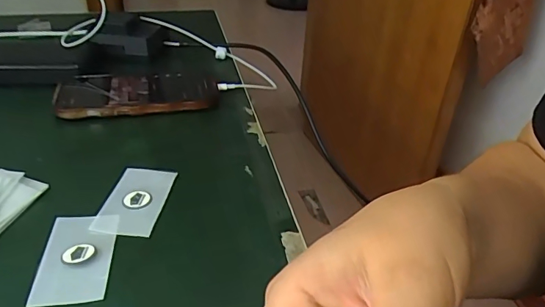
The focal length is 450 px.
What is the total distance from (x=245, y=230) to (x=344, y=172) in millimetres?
1007

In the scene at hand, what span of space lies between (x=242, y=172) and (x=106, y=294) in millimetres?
140

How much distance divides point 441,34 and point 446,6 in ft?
0.227

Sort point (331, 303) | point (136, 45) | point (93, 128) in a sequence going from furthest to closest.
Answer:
point (136, 45) → point (93, 128) → point (331, 303)

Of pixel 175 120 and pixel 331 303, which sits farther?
pixel 175 120

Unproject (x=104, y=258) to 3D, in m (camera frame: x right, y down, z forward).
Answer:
(-0.102, 0.064, 0.275)

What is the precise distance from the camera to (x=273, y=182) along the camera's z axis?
0.343m

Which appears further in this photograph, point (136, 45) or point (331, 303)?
point (136, 45)

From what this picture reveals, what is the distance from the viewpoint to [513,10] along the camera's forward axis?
948 millimetres

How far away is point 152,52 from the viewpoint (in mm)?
522

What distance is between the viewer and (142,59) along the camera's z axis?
52.2 cm

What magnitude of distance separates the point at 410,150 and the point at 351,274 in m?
1.154

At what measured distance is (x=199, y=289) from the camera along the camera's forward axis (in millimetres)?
262

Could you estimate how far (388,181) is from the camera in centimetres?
128.8

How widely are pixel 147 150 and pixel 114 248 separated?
0.357 ft

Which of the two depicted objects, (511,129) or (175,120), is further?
(511,129)

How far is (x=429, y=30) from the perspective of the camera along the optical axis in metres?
1.075

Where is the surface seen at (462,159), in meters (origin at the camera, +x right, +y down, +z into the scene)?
(0.535, 0.018, 1.270)

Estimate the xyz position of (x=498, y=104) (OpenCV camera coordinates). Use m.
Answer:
(0.618, -0.134, 1.234)

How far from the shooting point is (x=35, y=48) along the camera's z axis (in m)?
0.503

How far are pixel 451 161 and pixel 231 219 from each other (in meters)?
1.102

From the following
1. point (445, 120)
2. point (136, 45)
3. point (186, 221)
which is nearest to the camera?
point (186, 221)

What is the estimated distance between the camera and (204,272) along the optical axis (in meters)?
0.275
